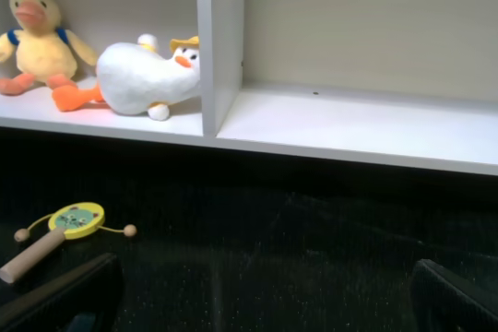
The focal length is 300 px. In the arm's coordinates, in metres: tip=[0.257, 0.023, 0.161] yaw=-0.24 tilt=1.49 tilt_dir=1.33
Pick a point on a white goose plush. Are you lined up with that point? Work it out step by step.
White goose plush: at (146, 82)
Going straight down, the gripper lands: below the picture
Gap right in the picture ≈ -0.133 m
Gap up in the picture ≈ 0.250 m
Picture right, in the arm's axes = (cos(yaw), sin(yaw)) = (cos(-0.24), sin(-0.24)) = (0.971, -0.238)
Picture up, in the arm's axes = (-sin(yaw), cos(yaw)) = (0.238, 0.971)
Move = gap right × picture right + gap up × picture up = -0.133 × (0.971, -0.238) + 0.250 × (0.238, 0.971) = (-0.070, 0.274) m
Goal = tip + move = (0.257, 0.023) + (-0.070, 0.274) = (0.187, 0.297) m
Distance to move = √((-0.070)² + 0.274²) = 0.283 m
Lined up (within 0.02 m)? 0.283 ≥ 0.02, so no
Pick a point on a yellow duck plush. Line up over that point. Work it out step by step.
Yellow duck plush: at (45, 61)
Going straight down, the gripper lands: below the picture
Gap right in the picture ≈ -0.288 m
Gap up in the picture ≈ 0.321 m
Picture right, in the arm's axes = (cos(yaw), sin(yaw)) = (cos(-0.24), sin(-0.24)) = (0.971, -0.238)
Picture up, in the arm's axes = (-sin(yaw), cos(yaw)) = (0.238, 0.971)
Move = gap right × picture right + gap up × picture up = -0.288 × (0.971, -0.238) + 0.321 × (0.238, 0.971) = (-0.203, 0.380) m
Goal = tip + move = (0.257, 0.023) + (-0.203, 0.380) = (0.054, 0.403) m
Distance to move = √((-0.203)² + 0.380²) = 0.431 m
Lined up before the move (within 0.02 m)? 0.431 ≥ 0.02, so no
